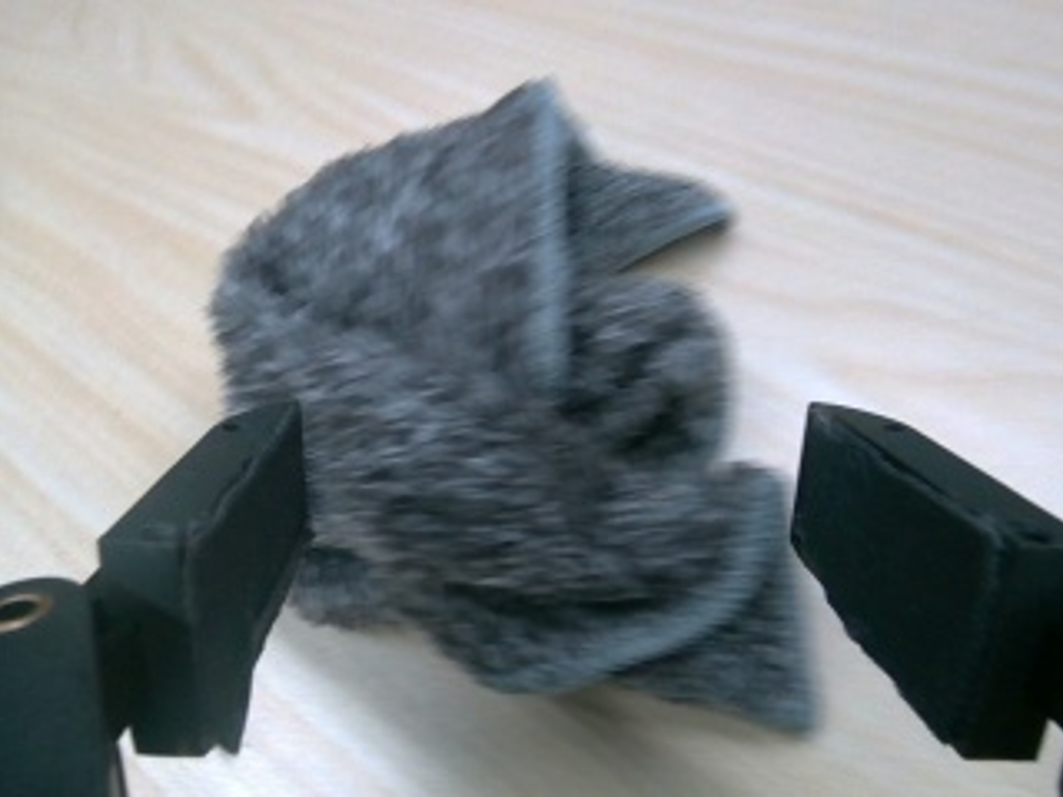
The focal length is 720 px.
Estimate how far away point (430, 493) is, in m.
0.12
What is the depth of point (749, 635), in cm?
13.6
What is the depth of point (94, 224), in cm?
23.4
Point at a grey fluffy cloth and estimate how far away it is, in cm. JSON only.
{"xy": [499, 370], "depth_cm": 12.5}
